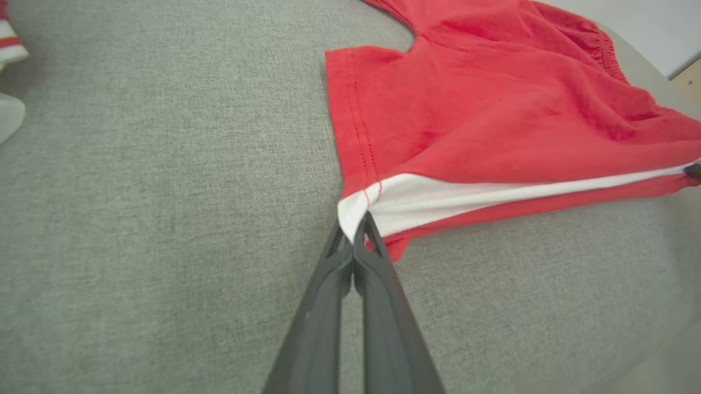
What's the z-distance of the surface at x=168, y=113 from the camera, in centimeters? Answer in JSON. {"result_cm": 13.1}
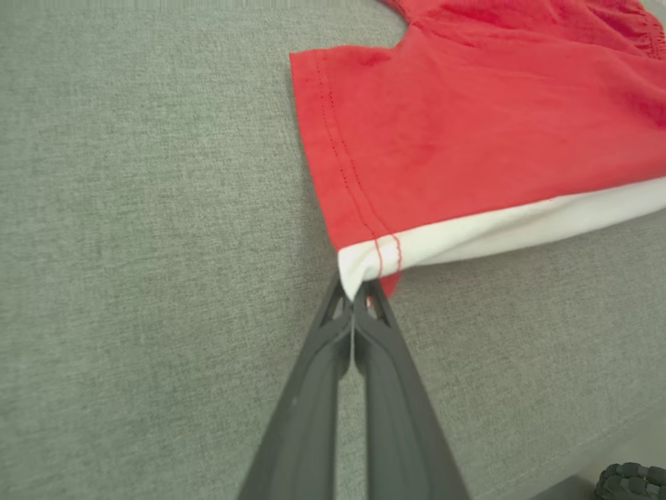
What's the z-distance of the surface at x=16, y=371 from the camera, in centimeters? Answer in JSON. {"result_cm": 10.6}
